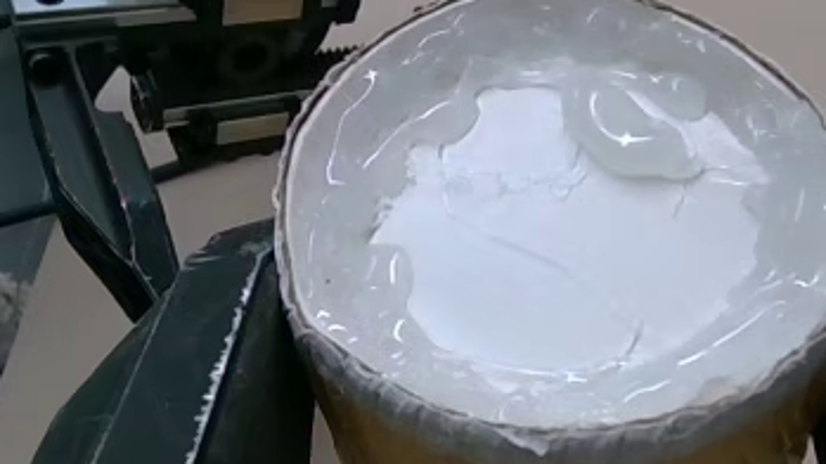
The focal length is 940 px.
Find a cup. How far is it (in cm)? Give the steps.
Position in the image: (578, 237)
Edge pixels: (278, 229), (824, 394)
Apparent size = √((824 − 278)² + (394 − 229)²) = 570 px
Real size ≈ 5.1 cm
Depth = focal length × real size ÷ apparent size = 940 × 5.1 ÷ 570 = 8.4 cm
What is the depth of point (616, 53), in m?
0.101
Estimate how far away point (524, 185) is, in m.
0.091
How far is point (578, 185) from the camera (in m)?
0.090
